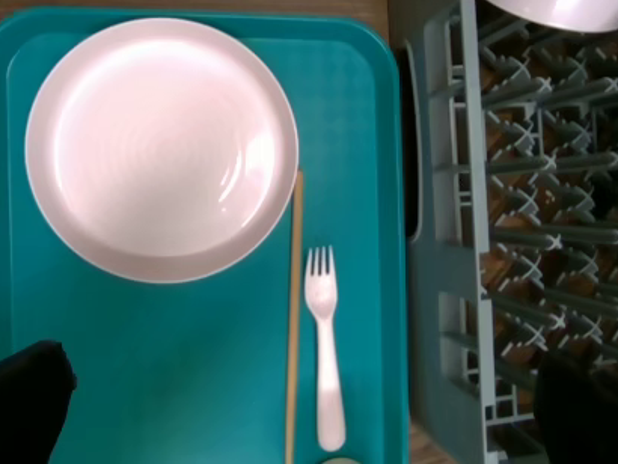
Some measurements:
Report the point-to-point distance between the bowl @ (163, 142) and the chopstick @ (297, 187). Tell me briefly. Between the bowl @ (163, 142) and the chopstick @ (297, 187), the distance is 10.5 cm.
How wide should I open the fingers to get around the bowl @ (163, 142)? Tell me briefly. The real-world width of the bowl @ (163, 142) is close to 18.6 cm.
